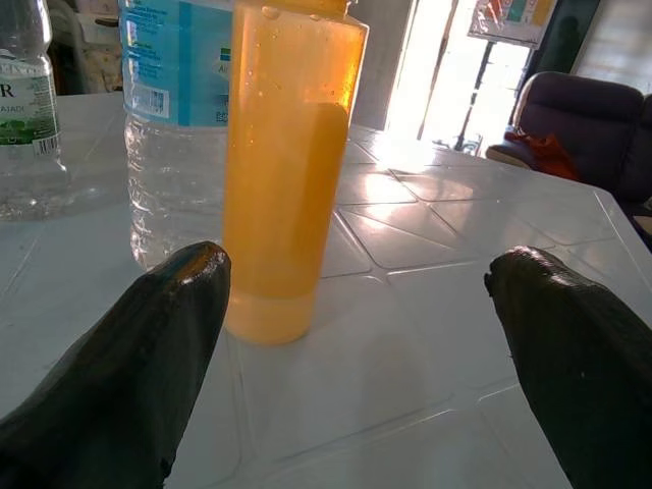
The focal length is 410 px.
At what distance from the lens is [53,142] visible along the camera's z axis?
0.849 feet

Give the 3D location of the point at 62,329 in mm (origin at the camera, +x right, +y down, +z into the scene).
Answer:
(-122, 40, 188)

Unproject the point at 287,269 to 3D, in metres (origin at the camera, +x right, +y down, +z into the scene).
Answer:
(-0.017, 0.012, 0.182)

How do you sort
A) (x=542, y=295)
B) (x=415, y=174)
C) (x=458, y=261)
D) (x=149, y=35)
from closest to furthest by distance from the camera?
(x=542, y=295) → (x=149, y=35) → (x=458, y=261) → (x=415, y=174)

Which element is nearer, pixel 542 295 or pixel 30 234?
pixel 542 295

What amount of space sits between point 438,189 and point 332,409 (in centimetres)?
35.7

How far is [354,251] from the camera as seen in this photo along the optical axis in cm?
30.8

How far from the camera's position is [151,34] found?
0.553 feet

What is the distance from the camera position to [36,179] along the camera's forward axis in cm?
25.6

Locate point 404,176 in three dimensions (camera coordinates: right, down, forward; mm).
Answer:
(96, -81, 506)

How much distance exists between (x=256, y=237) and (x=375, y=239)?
17.2 centimetres

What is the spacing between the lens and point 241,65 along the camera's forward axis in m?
0.146

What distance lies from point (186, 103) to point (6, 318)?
129 mm

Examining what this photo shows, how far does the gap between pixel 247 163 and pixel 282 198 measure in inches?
0.76

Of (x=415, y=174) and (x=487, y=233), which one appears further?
(x=415, y=174)

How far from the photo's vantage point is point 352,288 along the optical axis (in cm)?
26.1

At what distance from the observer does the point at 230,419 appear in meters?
0.161

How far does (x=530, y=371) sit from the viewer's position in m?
0.084

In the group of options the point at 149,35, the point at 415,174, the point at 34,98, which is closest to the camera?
the point at 149,35

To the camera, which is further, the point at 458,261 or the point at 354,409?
the point at 458,261

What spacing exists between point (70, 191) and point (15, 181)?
60 millimetres

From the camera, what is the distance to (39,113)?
0.243m

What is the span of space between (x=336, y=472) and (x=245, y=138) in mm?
128
